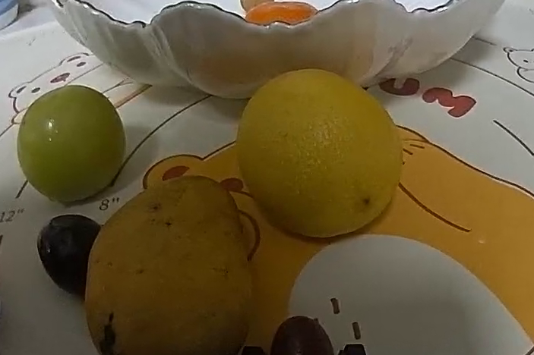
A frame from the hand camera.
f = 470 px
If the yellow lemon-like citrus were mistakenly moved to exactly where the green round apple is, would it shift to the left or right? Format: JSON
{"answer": "left"}
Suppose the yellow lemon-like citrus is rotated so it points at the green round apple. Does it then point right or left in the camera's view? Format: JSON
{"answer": "left"}
